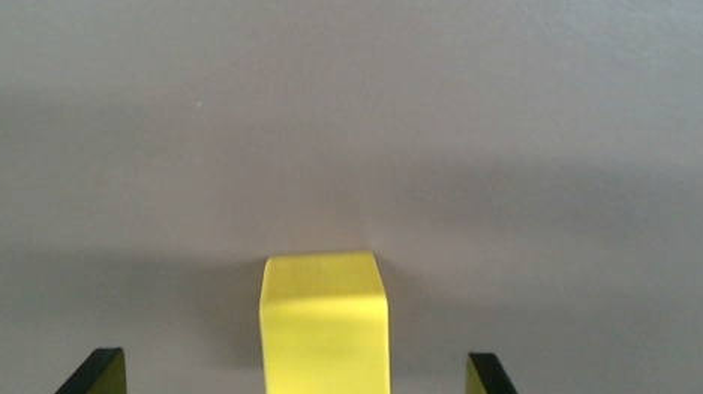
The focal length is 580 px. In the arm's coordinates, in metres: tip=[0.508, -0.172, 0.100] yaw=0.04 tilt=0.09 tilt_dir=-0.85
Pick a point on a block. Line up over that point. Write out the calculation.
Block: at (324, 307)
Where the gripper would land: (300, 244)
Error right in the image ≈ 0.009 m
Error up in the image ≈ -0.012 m
Image right, in the arm's axes = (cos(yaw), sin(yaw)) = (cos(0.04), sin(0.04)) = (0.999, 0.040)
Image up, in the arm's axes = (-sin(yaw), cos(yaw)) = (-0.040, 0.999)
Move = error right × image right + error up × image up = 0.009 × (0.999, 0.040) + (-0.012) × (-0.040, 0.999) = (0.009, -0.012) m
Goal = tip + move = (0.508, -0.172) + (0.009, -0.012) = (0.517, -0.184) m
Distance to move = √(0.009² + (-0.012)²) = 0.015 m
Lined up to begin with (within 0.02 m)? 0.015 < 0.02, so yes
